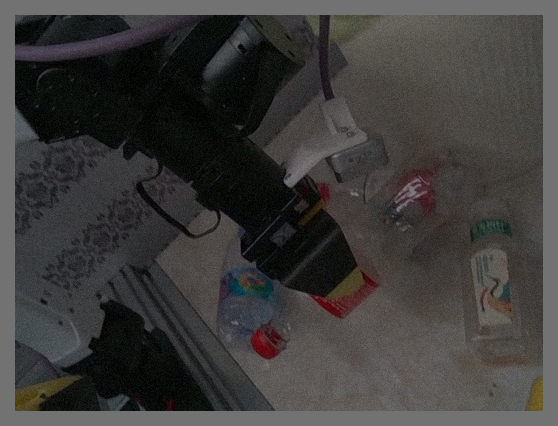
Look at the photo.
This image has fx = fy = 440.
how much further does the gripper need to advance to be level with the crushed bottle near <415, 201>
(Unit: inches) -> 14.3 in.
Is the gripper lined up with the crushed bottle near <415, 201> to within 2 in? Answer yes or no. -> No.
